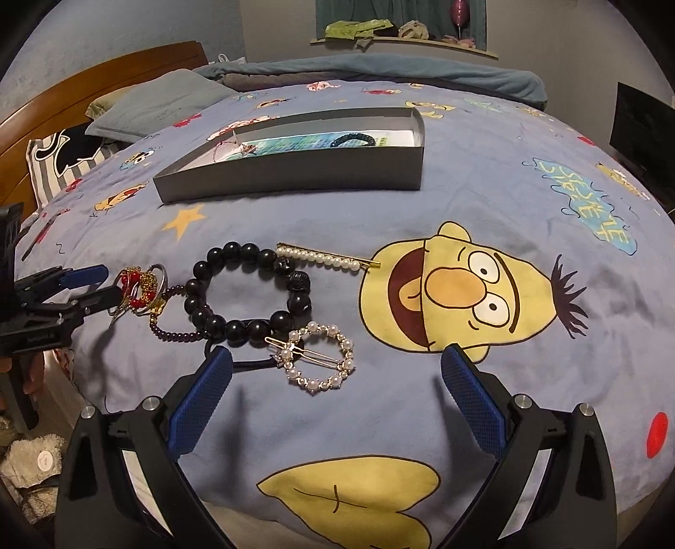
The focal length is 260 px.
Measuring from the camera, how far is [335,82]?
87.7 cm

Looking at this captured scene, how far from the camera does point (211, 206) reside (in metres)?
0.223

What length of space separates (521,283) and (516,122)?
561 millimetres

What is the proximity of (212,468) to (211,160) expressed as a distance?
37.9cm

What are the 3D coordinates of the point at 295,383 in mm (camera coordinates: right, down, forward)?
(-21, 57, 130)

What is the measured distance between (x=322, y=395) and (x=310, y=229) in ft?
0.350

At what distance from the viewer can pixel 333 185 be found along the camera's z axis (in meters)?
0.198

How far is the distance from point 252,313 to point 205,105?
112.0cm

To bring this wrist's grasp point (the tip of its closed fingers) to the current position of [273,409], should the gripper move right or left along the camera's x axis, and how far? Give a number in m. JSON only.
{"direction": "left", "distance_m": 0.033}

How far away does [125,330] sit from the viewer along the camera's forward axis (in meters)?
0.163

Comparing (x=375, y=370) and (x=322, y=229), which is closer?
(x=375, y=370)

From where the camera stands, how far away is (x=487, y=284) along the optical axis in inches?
5.38

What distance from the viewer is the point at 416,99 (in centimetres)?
56.1

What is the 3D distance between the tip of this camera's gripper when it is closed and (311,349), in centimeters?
1.9

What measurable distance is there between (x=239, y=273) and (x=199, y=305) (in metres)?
0.037

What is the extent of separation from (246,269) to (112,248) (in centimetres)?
19.6

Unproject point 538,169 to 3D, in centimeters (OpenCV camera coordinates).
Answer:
(24.7, -13.0, 22.2)

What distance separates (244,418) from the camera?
0.393ft

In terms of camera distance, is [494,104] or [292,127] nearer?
[292,127]

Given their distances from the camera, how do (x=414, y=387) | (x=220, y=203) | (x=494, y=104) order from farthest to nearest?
(x=494, y=104) → (x=220, y=203) → (x=414, y=387)

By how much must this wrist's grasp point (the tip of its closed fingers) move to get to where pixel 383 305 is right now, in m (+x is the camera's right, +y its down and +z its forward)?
(0.027, -0.020, 0.017)

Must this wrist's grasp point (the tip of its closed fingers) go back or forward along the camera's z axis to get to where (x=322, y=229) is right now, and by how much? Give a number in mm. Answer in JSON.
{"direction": "forward", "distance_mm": 43}

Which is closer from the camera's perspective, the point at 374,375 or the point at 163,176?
the point at 374,375

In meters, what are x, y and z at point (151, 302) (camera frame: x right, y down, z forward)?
(-0.154, 0.021, 0.180)

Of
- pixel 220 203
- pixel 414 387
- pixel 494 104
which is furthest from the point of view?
pixel 494 104

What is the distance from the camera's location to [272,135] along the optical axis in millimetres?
355

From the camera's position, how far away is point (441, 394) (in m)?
0.113
